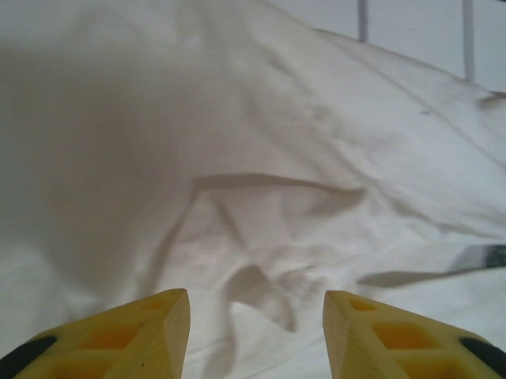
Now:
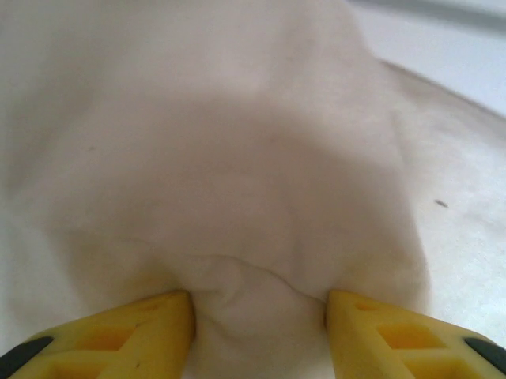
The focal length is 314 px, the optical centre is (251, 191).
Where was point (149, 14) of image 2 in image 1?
out of view
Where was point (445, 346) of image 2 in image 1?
on the gripper
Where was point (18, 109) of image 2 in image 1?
out of view
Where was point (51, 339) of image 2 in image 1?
on the gripper
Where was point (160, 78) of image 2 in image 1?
out of view
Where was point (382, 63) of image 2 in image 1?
out of view
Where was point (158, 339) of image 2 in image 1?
on the gripper
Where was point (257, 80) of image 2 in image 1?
out of view
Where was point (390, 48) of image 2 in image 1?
out of view
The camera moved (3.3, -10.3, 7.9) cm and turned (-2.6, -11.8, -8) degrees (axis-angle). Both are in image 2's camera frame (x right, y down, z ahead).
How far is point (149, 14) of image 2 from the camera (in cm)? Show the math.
Same point in image 1: out of view, so can't triangulate
Depth by eye ≈ 8.8 cm
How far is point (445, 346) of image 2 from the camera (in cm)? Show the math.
Same point in image 1: it moves with the camera, so can't triangulate
Depth by eye ≈ 6.2 cm
